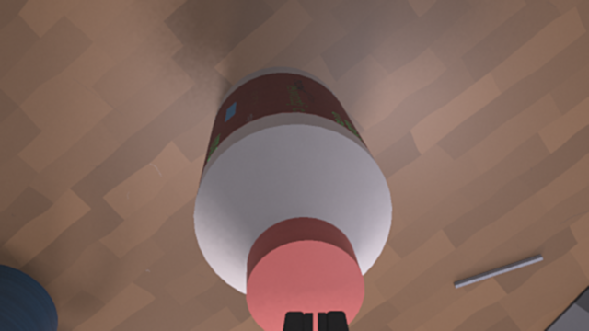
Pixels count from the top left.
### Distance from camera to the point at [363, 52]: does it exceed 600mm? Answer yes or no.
no

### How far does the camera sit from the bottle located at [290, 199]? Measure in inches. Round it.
about 6in

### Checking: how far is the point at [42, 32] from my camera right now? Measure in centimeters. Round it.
about 24cm

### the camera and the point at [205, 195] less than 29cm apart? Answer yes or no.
yes

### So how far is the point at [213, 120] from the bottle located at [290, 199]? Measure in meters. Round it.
about 0.12m

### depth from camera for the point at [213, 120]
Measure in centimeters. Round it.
about 26cm

